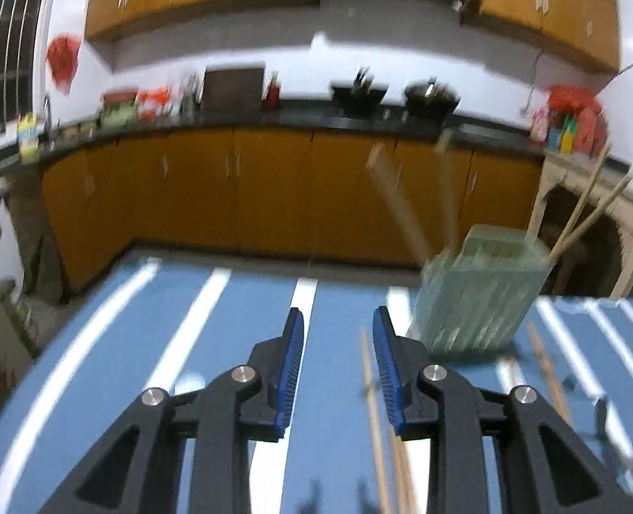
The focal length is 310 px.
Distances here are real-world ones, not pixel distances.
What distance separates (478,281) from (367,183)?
1197 mm

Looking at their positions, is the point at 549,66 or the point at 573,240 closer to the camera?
the point at 573,240

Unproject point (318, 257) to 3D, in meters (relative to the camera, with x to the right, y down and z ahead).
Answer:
(0.010, 0.000, 1.632)

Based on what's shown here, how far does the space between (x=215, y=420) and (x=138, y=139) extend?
176.4 cm

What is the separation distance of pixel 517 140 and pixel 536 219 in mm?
540

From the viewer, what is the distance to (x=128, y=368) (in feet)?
0.943

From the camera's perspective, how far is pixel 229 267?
160.4cm

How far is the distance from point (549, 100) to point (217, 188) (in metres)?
2.194

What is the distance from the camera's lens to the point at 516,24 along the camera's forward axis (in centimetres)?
102.2

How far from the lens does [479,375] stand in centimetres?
30.2

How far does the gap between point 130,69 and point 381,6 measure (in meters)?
1.870

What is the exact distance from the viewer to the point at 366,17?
1412 mm

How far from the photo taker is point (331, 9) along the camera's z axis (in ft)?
4.630

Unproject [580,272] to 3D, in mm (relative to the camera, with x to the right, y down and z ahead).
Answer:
(1189, 91, 992)

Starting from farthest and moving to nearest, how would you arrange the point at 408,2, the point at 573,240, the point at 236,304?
1. the point at 408,2
2. the point at 236,304
3. the point at 573,240

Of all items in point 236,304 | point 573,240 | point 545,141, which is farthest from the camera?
point 545,141

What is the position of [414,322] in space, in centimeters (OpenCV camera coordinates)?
(11.5, 7.9, 34.3)

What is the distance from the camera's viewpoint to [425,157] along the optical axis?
128.7 centimetres

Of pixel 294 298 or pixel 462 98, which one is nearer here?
pixel 294 298

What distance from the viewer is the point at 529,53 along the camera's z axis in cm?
131.2

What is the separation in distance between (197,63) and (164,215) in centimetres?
107.0

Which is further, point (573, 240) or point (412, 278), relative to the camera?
point (412, 278)

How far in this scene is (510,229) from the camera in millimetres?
1403
